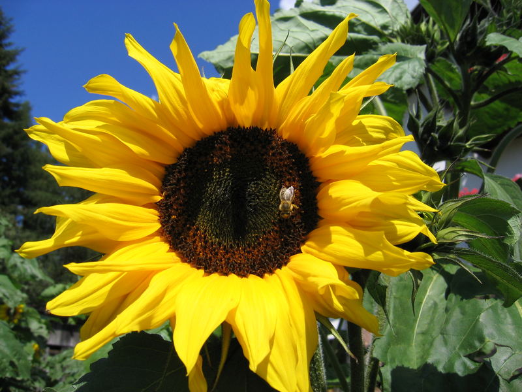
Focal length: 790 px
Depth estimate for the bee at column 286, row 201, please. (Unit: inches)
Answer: 13.1 inches
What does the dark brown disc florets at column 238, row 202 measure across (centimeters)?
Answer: 6.6 centimeters
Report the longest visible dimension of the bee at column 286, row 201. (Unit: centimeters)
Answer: 1.3 centimeters
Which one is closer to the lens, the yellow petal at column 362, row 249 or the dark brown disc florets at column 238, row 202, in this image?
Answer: the yellow petal
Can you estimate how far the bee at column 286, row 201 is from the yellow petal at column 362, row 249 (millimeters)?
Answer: 49 millimeters
